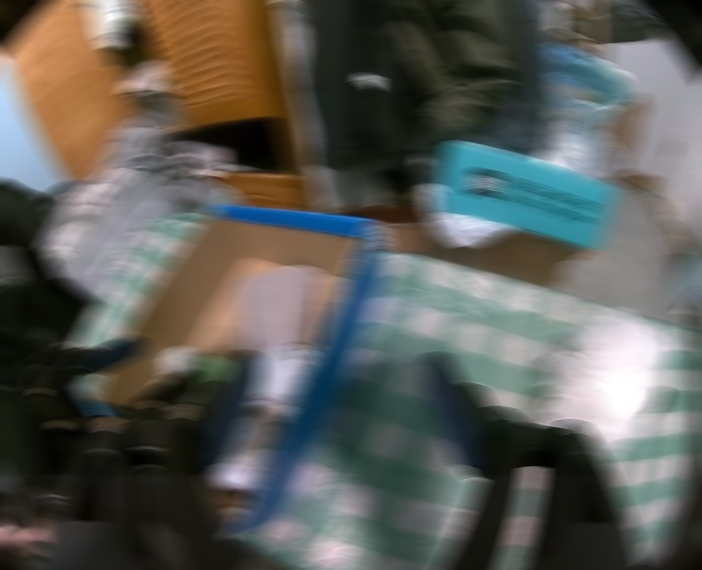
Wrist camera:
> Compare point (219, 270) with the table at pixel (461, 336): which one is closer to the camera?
The table at pixel (461, 336)
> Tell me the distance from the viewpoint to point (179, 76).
54.8cm
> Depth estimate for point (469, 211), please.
46.4cm
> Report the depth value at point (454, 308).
31.9cm
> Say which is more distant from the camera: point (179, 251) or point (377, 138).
Point (377, 138)
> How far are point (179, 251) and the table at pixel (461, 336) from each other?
35.2cm
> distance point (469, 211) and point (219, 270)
42.6cm
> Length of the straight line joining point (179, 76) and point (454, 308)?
93.5cm
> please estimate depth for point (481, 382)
27.4cm
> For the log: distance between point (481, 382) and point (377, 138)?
47.1cm
